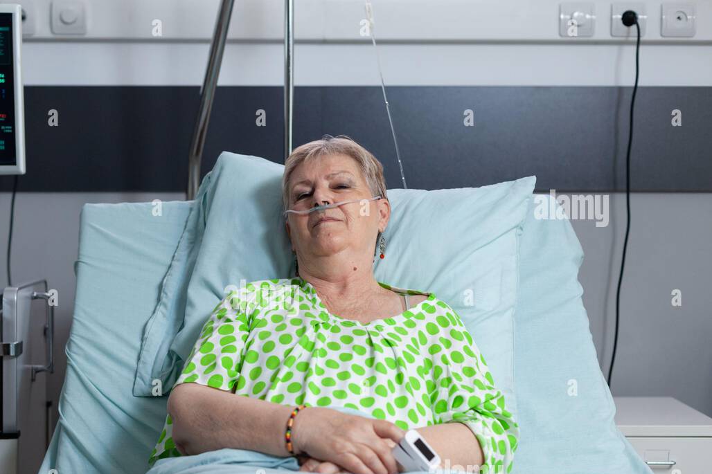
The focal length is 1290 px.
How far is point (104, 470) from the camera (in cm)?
237.4
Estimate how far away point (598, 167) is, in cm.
307.1
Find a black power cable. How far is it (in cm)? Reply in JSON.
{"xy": [627, 185], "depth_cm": 306.7}
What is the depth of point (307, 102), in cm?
306.0
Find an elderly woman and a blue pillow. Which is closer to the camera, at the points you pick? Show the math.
Elderly woman: pixel (336, 347), depth ≈ 225.8 cm
Blue pillow: pixel (413, 257), depth ≈ 249.9 cm
Depths: 225.8 < 249.9
Answer: elderly woman
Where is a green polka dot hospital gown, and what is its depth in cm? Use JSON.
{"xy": [352, 362], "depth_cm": 223.4}
